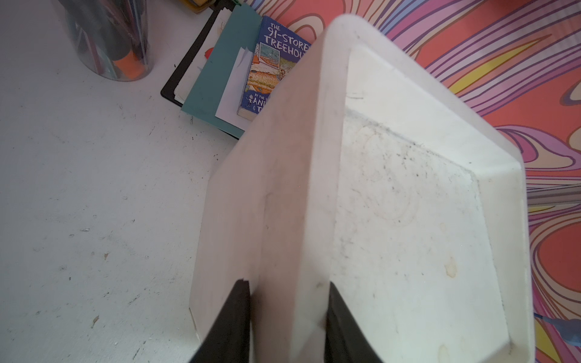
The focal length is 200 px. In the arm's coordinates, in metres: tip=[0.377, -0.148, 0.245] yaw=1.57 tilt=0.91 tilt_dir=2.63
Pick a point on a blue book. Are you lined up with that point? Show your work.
Blue book: pixel (279, 49)
Where the gripper would land, going straight down: (203, 260)
Offset right in the image ~ 0.081 m
Offset up in the image ~ 0.339 m
Image right, in the arm's axes = (cos(yaw), sin(yaw)) = (cos(1.57), sin(1.57)) = (0.001, 1.000)
Image up, in the arm's axes = (-sin(yaw), cos(yaw)) = (-1.000, 0.001)
Move = offset right * image right + offset up * image up = 0.081 * (0.001, 1.000) + 0.339 * (-1.000, 0.001) = (-0.339, 0.081) m
New position = tip + move = (0.377, -0.148) + (-0.339, 0.081) = (0.038, -0.067) m
Distance to move = sqrt((-0.339)**2 + 0.081**2) = 0.349 m
Lined up (within 0.02 m)? 0.349 >= 0.02, so no
